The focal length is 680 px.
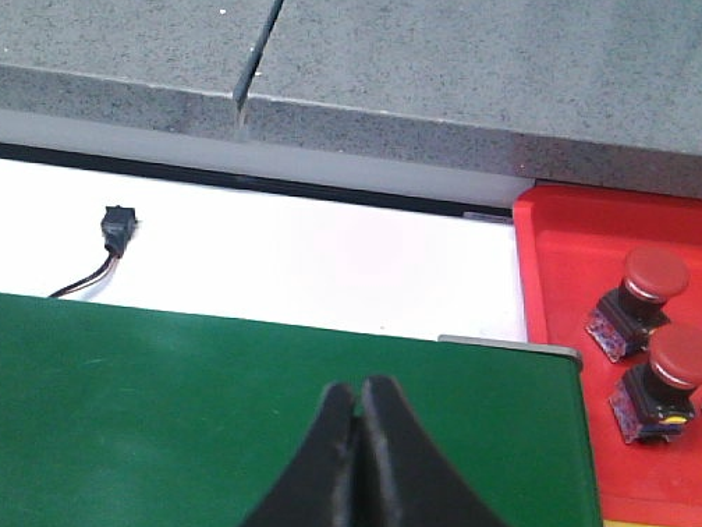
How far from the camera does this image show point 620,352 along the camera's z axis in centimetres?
44.1

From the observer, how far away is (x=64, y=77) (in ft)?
1.547

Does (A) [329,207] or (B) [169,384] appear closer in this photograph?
(B) [169,384]

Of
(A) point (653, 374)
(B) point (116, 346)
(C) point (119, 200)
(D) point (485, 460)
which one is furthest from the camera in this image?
(C) point (119, 200)

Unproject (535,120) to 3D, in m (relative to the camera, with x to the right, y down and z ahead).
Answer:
(0.128, -0.099, 0.474)

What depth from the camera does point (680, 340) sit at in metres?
0.373

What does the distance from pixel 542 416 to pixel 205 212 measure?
0.971ft

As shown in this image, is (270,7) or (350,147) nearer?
(350,147)

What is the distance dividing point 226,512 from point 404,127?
27.9 centimetres

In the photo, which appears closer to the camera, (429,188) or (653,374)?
(653,374)

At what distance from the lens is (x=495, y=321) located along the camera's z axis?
0.476 metres

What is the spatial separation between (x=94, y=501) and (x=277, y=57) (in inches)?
12.89

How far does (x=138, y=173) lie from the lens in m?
0.548

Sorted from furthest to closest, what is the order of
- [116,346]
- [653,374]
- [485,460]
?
[653,374], [116,346], [485,460]

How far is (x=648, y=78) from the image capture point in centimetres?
52.2

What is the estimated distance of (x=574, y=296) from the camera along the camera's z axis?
0.492m

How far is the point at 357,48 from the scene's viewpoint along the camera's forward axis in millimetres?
520

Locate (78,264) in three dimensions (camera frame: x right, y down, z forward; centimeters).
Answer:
(-19.0, 0.0, 48.2)

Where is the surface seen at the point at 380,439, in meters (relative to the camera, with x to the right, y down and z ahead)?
(0.004, 0.023, 0.091)

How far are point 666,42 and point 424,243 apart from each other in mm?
265

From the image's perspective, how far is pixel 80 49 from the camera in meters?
0.490

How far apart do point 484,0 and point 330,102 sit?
210 mm
